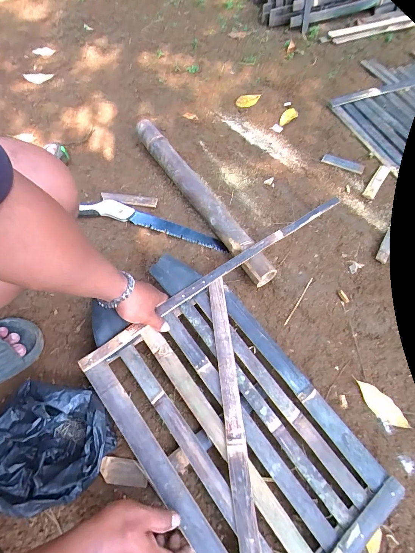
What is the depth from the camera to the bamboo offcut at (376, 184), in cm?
77.3
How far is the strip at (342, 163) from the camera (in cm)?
81.3
